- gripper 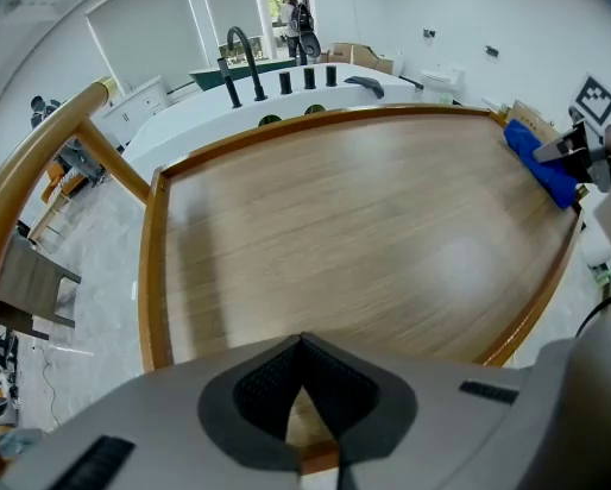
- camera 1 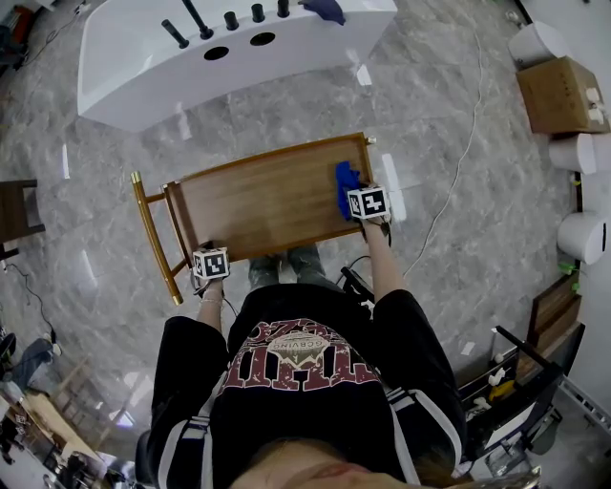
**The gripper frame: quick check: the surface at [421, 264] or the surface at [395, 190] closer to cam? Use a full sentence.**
Of the surface at [421, 264] and the surface at [395, 190], nearest the camera position is the surface at [421, 264].

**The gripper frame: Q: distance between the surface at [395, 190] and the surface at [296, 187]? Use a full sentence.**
The direct distance between the surface at [395, 190] and the surface at [296, 187] works out to 3.6 in.

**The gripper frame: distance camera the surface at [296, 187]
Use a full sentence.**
The range from the camera to the surface at [296, 187] is 6.4 in.

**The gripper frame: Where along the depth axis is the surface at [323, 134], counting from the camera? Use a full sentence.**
The estimated depth of the surface at [323, 134] from the camera is 7.8 in.

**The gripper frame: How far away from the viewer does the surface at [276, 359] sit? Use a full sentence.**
The surface at [276, 359] has a depth from the camera of 3.1 in.

